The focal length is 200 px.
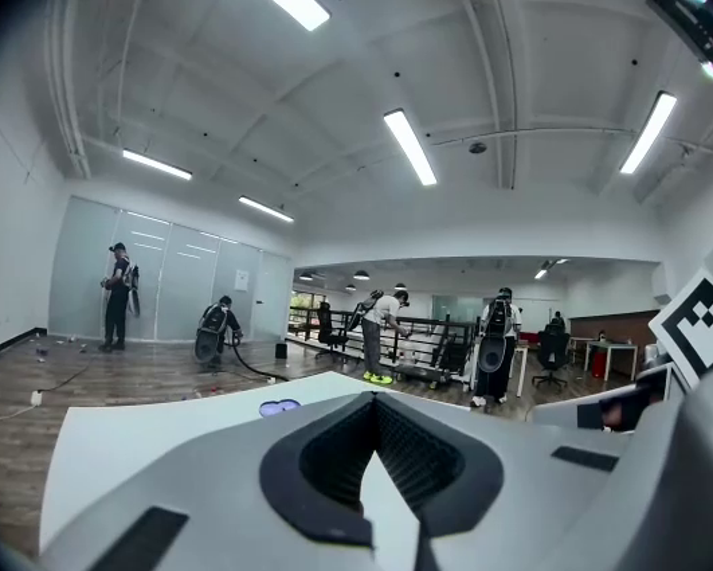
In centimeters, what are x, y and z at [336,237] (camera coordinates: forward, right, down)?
(460.2, -46.5, -111.1)

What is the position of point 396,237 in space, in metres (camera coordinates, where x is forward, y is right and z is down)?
(3.683, 0.741, -0.907)

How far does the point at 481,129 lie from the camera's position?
1.979 m

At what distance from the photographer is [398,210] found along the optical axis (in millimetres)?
3760

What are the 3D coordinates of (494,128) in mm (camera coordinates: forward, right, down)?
(1873, 1682, -2012)

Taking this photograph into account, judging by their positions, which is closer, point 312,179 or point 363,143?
point 363,143

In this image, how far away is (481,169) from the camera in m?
2.655

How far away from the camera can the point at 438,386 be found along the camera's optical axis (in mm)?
2617

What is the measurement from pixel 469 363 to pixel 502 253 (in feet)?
6.452

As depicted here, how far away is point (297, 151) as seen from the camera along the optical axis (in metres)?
3.097

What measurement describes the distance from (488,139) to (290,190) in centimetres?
368.9

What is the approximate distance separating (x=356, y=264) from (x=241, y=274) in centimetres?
258.8

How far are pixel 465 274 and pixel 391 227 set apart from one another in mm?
2114

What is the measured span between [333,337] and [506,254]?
128.17 inches

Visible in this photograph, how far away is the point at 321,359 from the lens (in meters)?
3.673

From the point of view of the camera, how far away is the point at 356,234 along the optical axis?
425.4 cm

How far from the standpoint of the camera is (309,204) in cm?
468.3

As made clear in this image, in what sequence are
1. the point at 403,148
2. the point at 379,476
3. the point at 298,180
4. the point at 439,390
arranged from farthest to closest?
the point at 298,180 → the point at 439,390 → the point at 403,148 → the point at 379,476

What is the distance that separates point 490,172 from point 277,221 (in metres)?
4.694

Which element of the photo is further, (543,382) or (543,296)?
(543,296)

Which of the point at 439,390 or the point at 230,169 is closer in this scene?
the point at 439,390

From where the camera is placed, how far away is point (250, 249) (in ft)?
14.474

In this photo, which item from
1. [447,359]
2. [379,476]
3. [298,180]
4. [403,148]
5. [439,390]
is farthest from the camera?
[298,180]
